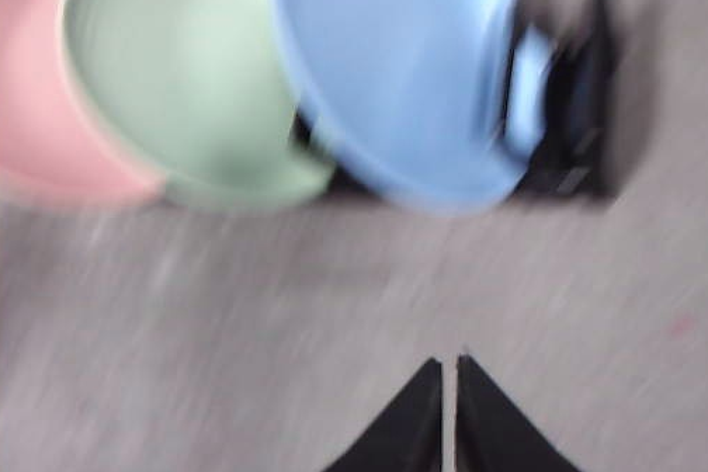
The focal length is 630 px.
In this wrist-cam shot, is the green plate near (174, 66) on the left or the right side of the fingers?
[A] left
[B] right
A
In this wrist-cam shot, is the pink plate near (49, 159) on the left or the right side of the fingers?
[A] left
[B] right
A
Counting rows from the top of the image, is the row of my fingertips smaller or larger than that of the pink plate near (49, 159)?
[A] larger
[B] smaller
A
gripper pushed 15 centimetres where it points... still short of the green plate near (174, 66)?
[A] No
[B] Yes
B
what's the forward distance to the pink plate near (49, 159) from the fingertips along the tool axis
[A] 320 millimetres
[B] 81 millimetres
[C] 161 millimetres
A
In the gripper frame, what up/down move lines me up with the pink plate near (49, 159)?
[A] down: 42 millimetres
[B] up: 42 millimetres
A
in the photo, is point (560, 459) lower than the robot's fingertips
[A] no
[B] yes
B
